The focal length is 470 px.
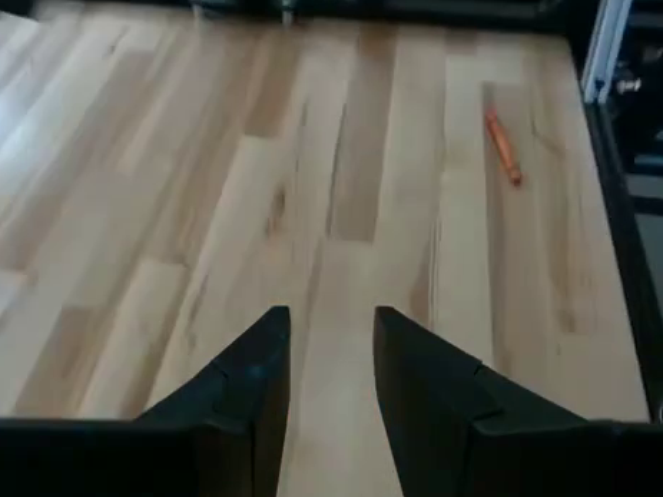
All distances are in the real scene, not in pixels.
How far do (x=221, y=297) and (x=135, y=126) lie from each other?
211 millimetres

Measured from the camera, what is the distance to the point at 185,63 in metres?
0.490

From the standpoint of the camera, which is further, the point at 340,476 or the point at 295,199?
the point at 295,199

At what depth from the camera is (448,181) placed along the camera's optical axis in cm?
40.9

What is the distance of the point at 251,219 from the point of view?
1.242 feet

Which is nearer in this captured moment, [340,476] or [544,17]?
[340,476]

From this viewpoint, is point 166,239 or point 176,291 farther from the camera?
point 166,239

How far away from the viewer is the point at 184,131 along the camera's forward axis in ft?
1.420

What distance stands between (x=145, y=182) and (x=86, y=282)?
4.10 inches

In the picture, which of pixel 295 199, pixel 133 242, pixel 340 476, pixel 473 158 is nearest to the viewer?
pixel 340 476

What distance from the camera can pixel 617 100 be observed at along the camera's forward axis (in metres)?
0.596

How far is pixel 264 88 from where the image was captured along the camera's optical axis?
470 mm

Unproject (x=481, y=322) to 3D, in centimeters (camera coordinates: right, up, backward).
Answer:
(10.5, -5.3, -33.7)

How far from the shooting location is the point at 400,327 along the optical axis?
9.3 centimetres

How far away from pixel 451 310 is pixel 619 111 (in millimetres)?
432

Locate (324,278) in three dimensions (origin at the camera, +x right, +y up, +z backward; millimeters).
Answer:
(-6, -23, -351)

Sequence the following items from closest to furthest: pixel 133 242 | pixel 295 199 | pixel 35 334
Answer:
pixel 35 334 → pixel 133 242 → pixel 295 199

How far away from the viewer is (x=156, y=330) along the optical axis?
32.1 centimetres

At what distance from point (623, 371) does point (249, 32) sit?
481mm

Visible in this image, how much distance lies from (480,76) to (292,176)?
0.766ft

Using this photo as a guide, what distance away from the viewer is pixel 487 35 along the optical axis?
1.739 ft

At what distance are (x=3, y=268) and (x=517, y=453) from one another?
0.402m

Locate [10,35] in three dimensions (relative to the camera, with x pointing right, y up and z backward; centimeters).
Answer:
(-37.8, 25.2, -51.2)
